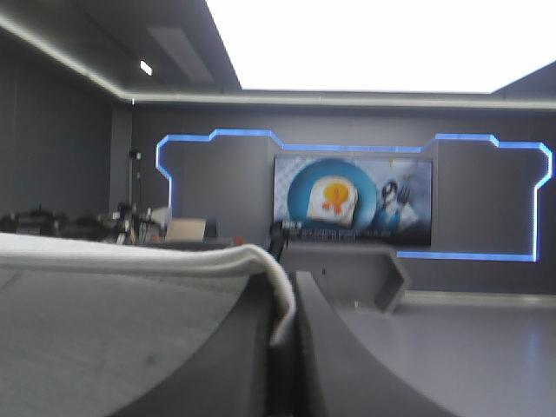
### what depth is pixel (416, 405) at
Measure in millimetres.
62

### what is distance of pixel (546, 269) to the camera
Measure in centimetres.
458.1

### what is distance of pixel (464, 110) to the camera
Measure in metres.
4.879

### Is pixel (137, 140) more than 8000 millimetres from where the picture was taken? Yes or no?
no

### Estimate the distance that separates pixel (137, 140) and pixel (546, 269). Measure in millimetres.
4817

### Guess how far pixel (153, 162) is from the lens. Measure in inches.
204.9

